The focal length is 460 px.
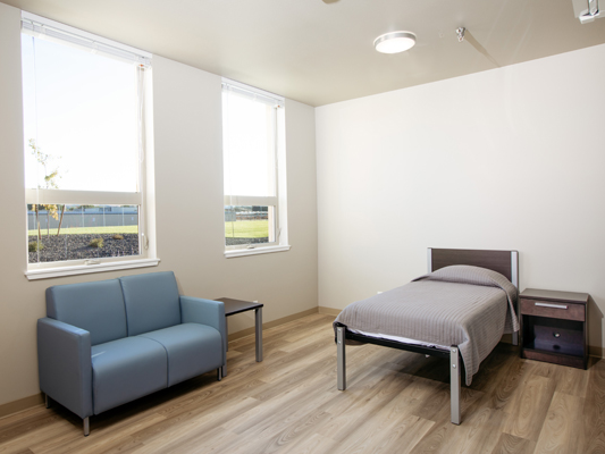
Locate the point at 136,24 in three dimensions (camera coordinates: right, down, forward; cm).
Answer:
(-106, -129, 285)

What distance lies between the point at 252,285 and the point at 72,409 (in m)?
2.13

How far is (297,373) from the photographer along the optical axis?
3282mm

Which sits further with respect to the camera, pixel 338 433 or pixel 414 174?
pixel 414 174

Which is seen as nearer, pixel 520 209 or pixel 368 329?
pixel 368 329

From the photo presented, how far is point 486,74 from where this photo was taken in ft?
13.4

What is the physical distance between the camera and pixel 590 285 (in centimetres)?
370

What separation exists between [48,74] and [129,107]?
610mm

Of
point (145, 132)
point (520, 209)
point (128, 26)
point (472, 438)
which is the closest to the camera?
point (472, 438)

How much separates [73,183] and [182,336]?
1.25 meters

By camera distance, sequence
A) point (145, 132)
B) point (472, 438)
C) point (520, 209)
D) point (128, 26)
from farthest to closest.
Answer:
1. point (520, 209)
2. point (145, 132)
3. point (128, 26)
4. point (472, 438)

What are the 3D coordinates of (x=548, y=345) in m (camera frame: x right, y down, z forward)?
(1.83, 0.89, 3.62)

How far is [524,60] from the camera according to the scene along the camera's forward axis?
12.7 feet

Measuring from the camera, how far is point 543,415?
105 inches

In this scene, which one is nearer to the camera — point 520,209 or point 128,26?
point 128,26

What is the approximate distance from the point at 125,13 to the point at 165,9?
245 mm

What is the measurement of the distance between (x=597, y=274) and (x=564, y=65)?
1611mm

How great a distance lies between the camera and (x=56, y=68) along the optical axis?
114 inches

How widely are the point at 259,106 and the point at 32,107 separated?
2329 mm

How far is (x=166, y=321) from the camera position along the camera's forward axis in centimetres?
323

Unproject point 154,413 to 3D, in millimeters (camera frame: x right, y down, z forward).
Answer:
(-853, 1077, 2590)

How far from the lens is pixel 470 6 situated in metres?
2.84

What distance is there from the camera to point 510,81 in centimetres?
398
